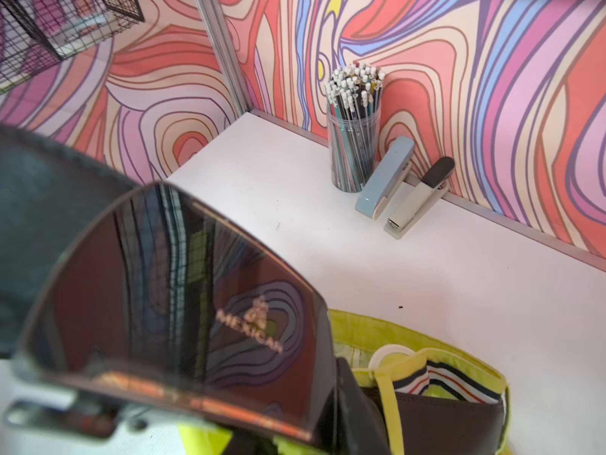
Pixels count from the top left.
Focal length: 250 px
If you push the grey stapler seen at <418, 200> sideways from its right side, as seen from the camera, does it move toward the gripper or away from the gripper?
Answer: Toward the gripper
Where would you grab the grey stapler seen at <418, 200>, its right or left side, to pull it out toward the nearest side edge of the image?
Answer: Right
